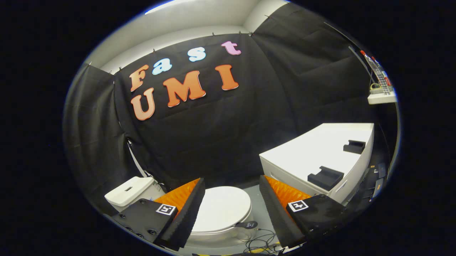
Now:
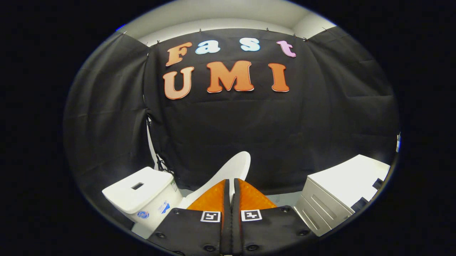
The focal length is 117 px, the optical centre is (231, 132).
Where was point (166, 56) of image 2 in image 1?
[129, 82]
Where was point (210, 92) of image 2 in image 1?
[170, 106]
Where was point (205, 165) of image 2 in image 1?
[187, 170]
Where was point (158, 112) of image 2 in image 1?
[135, 134]
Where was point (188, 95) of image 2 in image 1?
[154, 113]
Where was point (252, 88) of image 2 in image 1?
[204, 93]
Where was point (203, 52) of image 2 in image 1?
[159, 72]
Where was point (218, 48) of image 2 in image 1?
[170, 65]
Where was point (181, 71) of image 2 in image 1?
[144, 93]
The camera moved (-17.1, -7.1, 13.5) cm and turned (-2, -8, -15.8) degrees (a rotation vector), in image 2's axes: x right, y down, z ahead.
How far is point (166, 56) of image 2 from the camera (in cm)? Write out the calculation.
Match in image 1: (129, 82)
Lens distortion: too large to triangulate
Depth ~ 92.7 cm
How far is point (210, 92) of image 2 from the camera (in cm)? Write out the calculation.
Match in image 1: (170, 106)
Lens distortion: too large to triangulate
Depth ~ 99.0 cm
